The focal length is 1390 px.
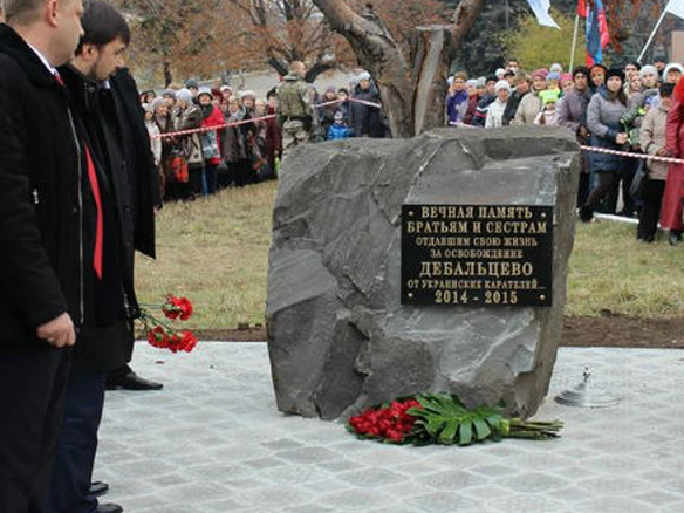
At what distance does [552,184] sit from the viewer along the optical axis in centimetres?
757

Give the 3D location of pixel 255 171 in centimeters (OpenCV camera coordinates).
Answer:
(-147, -145, 2374)

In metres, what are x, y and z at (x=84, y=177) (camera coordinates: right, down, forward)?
(-0.87, -0.27, 4.71)

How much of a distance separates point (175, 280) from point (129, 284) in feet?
26.9

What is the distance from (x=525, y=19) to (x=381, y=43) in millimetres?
31692

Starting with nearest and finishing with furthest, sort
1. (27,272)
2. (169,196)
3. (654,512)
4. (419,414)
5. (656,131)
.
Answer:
1. (27,272)
2. (654,512)
3. (419,414)
4. (656,131)
5. (169,196)

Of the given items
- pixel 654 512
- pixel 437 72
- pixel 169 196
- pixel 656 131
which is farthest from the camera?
pixel 169 196

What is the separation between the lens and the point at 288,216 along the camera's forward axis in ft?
26.0

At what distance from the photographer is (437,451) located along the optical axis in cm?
701

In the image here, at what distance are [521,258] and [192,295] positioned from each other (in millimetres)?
5539

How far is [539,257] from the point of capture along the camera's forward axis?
755cm

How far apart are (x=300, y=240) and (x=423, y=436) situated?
55.5 inches

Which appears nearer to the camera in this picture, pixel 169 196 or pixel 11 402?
pixel 11 402

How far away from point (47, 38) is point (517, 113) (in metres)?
14.6

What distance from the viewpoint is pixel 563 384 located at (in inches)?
332

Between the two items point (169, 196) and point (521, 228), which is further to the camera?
point (169, 196)

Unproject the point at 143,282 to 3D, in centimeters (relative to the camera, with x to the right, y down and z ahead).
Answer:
(-192, 25, 1345)

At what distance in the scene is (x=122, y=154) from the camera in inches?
234

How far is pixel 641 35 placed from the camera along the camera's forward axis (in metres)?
41.7

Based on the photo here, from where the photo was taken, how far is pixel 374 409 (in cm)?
754

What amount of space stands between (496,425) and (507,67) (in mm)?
15472

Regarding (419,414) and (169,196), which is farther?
(169,196)

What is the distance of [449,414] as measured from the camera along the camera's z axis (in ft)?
23.9
